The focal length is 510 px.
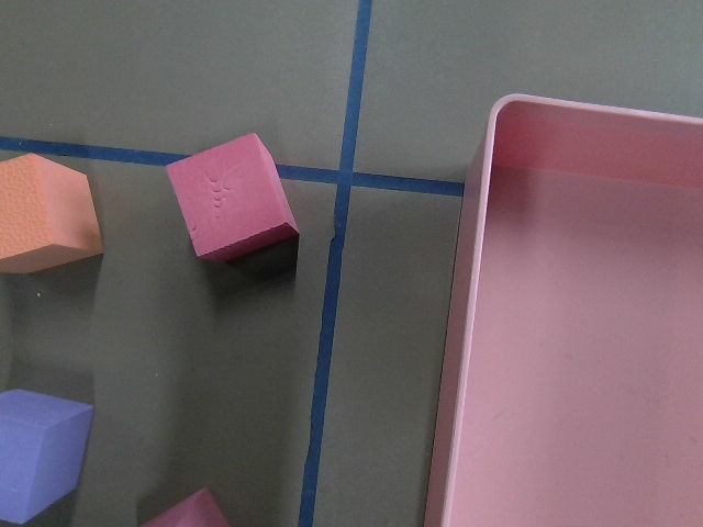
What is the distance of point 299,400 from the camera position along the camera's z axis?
0.362 meters

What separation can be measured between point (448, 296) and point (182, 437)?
21.5 centimetres

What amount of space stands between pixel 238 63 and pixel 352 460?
0.301m

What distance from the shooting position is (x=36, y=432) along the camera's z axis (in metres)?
0.309

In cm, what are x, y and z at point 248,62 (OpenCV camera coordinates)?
(-7.7, -14.9, 37.7)

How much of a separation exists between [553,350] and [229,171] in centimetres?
25.1

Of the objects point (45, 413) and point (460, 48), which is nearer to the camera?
point (45, 413)

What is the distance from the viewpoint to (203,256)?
1.034 ft

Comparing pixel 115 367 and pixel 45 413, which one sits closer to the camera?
pixel 45 413

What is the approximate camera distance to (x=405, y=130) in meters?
0.371

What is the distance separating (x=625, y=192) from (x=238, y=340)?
29.7 centimetres

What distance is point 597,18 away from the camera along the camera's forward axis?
373 mm

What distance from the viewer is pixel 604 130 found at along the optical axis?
29.1 cm

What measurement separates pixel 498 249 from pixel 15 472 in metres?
0.341

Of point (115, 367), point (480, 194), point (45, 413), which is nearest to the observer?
point (480, 194)

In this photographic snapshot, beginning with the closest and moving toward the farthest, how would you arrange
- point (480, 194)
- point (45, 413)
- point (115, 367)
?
1. point (480, 194)
2. point (45, 413)
3. point (115, 367)

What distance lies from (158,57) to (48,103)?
9.0cm

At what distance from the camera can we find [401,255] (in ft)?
1.201

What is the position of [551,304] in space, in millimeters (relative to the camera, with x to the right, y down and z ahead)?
(141, 30, 359)

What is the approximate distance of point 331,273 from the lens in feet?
1.202

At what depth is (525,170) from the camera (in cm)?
36.6

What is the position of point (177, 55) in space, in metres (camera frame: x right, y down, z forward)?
(-0.131, -0.154, 0.379)
